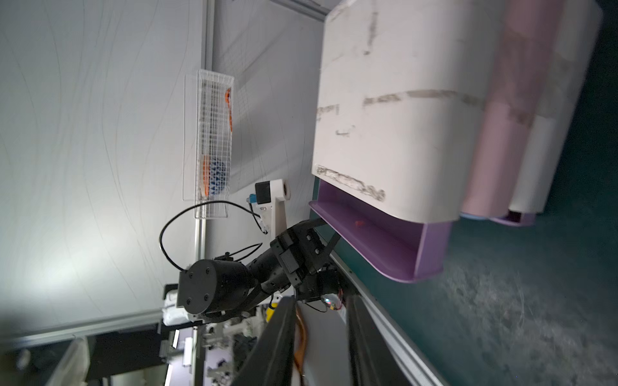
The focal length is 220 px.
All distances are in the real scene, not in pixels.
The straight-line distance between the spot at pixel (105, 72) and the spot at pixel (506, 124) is 85.1 centimeters.
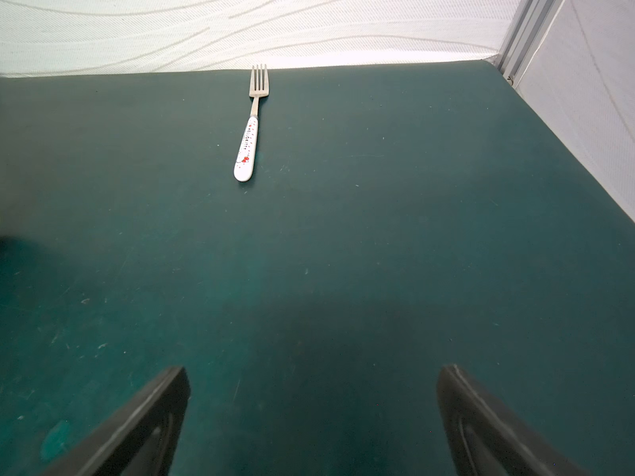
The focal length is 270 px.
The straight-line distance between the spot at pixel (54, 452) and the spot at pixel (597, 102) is 49.5 centimeters.
